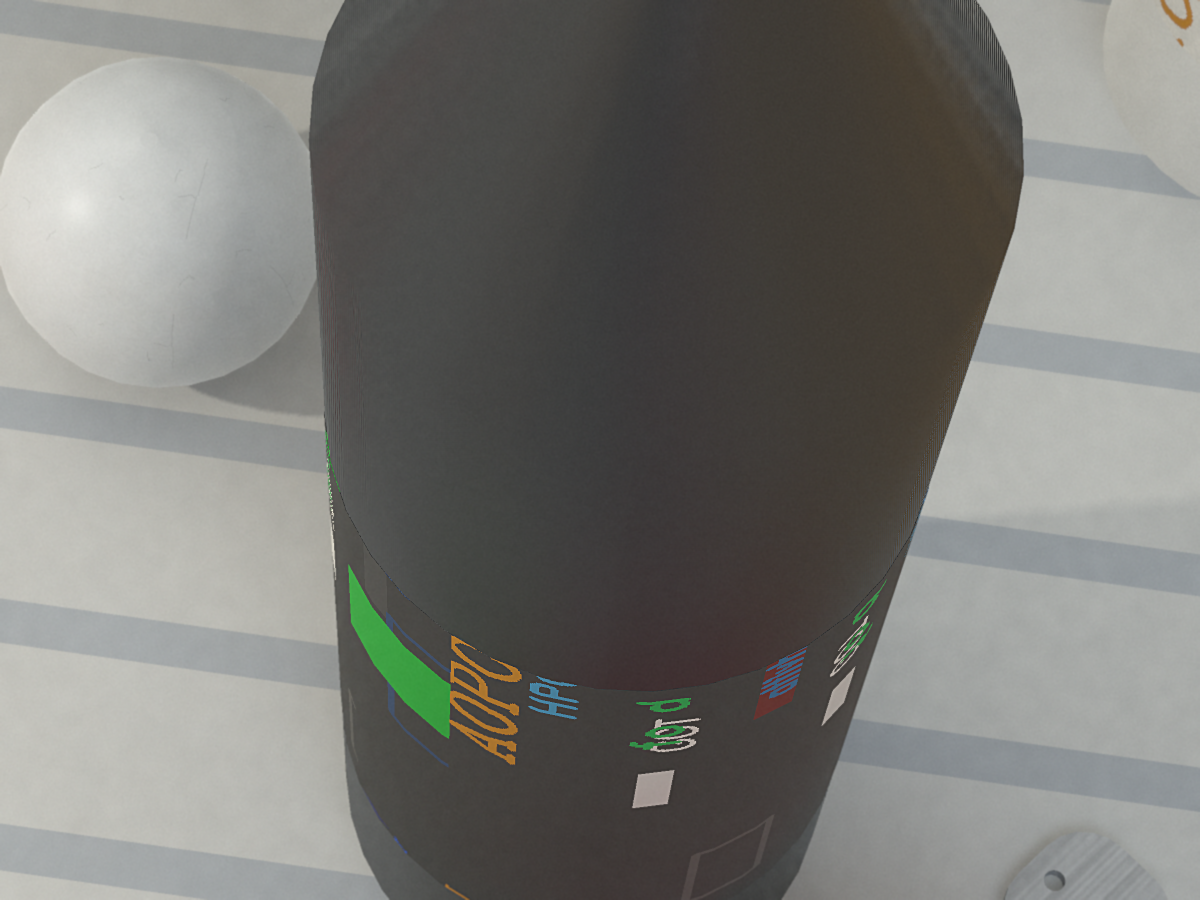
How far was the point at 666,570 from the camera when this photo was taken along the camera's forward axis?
42.7 cm

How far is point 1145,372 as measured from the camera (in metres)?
0.665

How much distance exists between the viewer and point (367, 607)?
1.618 ft

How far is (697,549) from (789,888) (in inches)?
8.17

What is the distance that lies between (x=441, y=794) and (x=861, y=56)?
0.193 meters

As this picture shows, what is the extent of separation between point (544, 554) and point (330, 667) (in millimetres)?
209

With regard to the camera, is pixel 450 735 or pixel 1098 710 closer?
pixel 450 735

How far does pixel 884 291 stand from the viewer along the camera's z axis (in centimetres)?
39.1

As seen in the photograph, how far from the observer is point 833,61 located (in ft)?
1.213

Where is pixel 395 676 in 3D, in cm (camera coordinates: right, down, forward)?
(-3.1, 3.4, 50.3)

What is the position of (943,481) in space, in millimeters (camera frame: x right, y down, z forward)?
(66, 6, 652)

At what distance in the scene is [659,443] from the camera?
0.394 metres

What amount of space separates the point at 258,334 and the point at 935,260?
248 mm

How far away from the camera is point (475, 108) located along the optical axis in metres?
0.379

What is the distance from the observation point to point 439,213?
0.388 metres

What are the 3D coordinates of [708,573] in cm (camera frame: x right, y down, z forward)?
(1.4, 1.6, 42.9)

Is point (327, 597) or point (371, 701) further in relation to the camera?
point (327, 597)

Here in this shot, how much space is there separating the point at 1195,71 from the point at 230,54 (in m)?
0.193

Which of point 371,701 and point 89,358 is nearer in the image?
point 371,701

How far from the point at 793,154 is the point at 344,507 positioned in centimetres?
12.4

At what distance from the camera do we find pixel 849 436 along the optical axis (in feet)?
1.327
